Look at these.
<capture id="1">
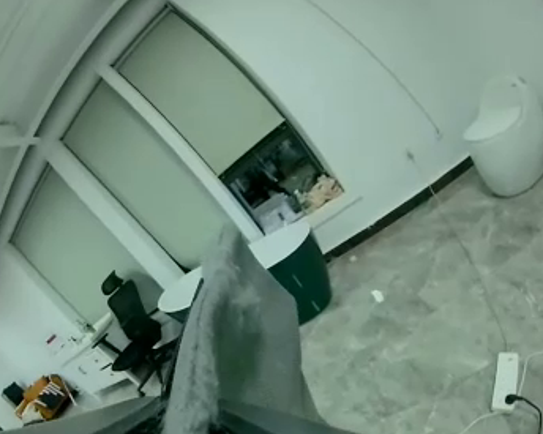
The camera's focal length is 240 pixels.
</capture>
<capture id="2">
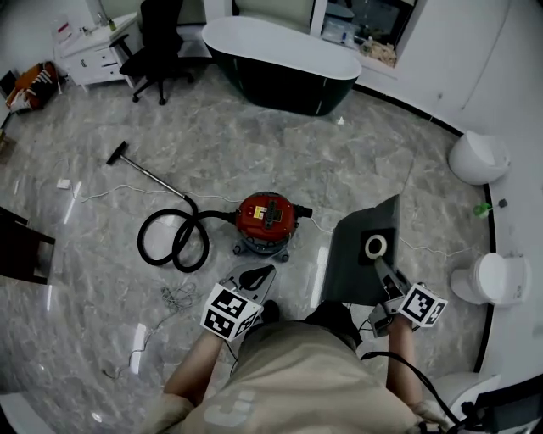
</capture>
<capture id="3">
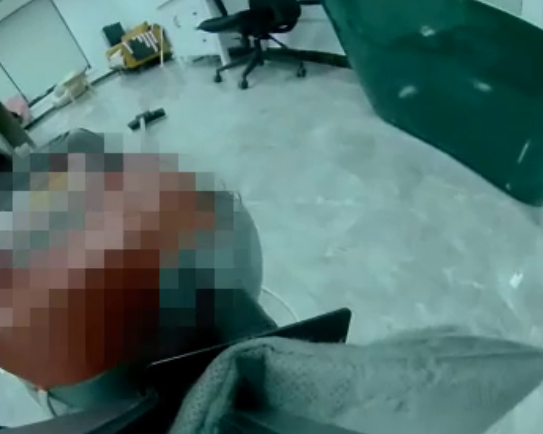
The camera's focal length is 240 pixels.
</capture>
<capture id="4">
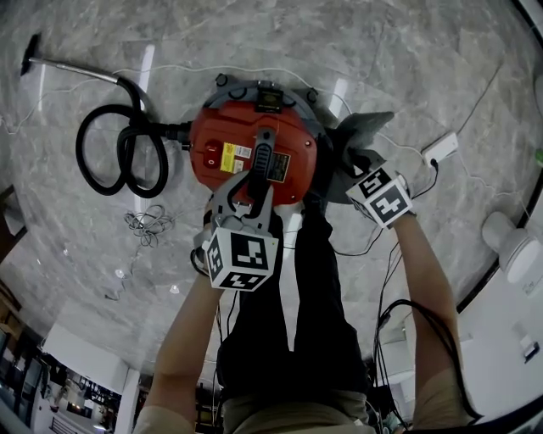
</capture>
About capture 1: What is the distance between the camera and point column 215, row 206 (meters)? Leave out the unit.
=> 2.16
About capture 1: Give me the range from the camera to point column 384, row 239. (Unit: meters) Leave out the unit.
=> 1.98
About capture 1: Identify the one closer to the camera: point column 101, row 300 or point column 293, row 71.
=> point column 293, row 71
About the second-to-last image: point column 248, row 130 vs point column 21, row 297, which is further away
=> point column 248, row 130
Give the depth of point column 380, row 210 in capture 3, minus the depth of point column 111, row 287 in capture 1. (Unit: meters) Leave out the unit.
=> -1.33
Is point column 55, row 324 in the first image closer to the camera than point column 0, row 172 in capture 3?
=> No.
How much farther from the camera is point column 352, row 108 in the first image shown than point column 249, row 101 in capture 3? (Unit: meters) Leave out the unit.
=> 0.50
